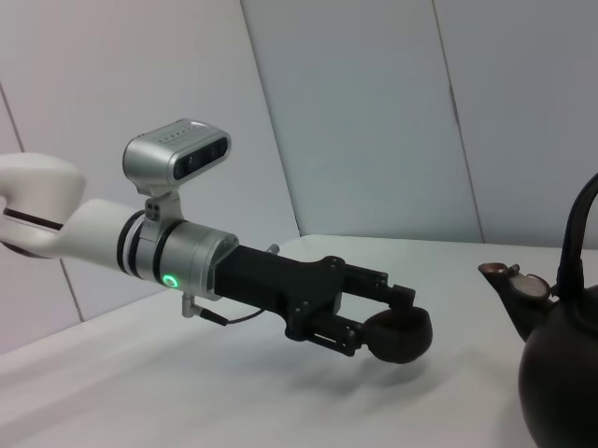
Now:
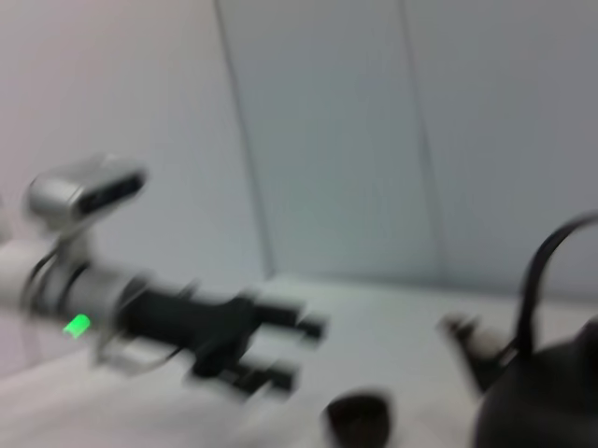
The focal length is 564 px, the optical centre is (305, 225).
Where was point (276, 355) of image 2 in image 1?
hidden
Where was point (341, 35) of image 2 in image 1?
out of view
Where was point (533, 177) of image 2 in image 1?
[568, 125]
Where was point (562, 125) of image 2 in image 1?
out of view
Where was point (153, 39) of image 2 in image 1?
out of view
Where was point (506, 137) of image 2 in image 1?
[541, 84]
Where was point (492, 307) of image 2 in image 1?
[526, 260]
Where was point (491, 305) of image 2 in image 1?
[524, 258]
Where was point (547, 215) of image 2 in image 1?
[583, 164]
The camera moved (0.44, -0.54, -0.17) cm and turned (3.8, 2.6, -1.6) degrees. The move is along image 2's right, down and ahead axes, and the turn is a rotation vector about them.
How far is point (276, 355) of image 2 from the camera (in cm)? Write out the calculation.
Match in image 1: hidden, so can't triangulate
Estimated depth ≈ 63.4 cm
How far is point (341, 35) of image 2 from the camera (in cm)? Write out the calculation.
Match in image 1: out of view, so can't triangulate
Estimated depth ≈ 77.4 cm
